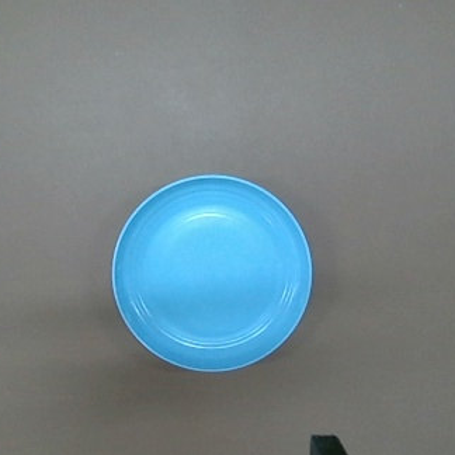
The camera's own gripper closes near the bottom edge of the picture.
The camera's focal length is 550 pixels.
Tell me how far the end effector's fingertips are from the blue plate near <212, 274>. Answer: 39.9 cm
